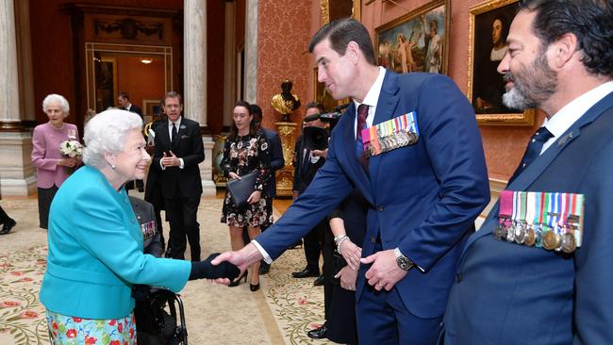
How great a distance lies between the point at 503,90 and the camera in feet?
12.9

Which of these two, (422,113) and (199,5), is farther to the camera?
(199,5)

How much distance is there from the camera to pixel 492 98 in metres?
4.12

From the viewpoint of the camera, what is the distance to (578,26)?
1.02 meters

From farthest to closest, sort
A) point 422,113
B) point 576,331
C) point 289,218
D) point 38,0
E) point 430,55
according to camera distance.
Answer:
point 38,0
point 430,55
point 289,218
point 422,113
point 576,331

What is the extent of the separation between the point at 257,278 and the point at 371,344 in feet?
8.78

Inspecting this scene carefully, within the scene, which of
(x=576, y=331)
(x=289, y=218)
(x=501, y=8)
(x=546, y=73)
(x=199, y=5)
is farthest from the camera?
(x=199, y=5)

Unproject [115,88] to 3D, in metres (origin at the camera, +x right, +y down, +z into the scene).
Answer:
(-6.02, -2.66, 14.41)

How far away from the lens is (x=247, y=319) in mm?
3689

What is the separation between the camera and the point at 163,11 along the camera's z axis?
532 inches

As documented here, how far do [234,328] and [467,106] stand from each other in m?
2.67

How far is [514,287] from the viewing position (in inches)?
41.3

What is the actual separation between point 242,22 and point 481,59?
913 cm

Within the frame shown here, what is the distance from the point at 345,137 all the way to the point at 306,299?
262 centimetres

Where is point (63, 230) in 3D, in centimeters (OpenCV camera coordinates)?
(-90, 22, 170)

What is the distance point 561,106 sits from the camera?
110cm

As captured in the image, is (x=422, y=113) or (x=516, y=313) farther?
(x=422, y=113)

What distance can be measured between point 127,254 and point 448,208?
1.13 meters

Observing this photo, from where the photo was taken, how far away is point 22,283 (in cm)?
439

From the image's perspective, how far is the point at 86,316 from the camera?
1728mm

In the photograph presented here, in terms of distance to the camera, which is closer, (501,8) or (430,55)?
(501,8)

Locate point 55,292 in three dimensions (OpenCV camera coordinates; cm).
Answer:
(-96, 46, 174)

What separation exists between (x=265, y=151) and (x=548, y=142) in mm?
3366
